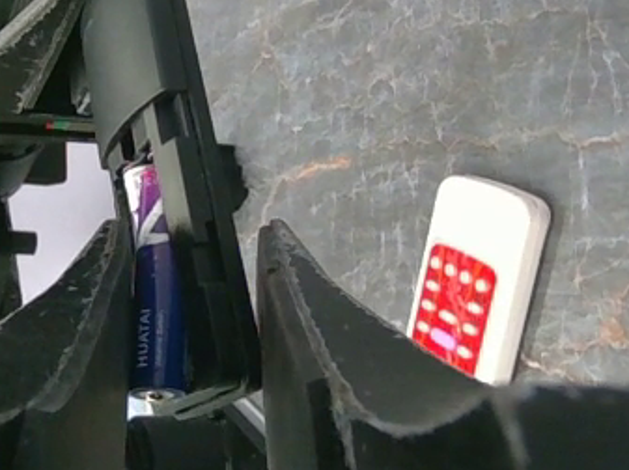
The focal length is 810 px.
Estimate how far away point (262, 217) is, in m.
0.53
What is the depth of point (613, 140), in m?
0.30
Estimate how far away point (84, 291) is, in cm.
10.6
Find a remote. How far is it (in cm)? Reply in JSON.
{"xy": [488, 217], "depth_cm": 33.1}
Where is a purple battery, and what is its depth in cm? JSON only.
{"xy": [159, 379], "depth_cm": 13.7}
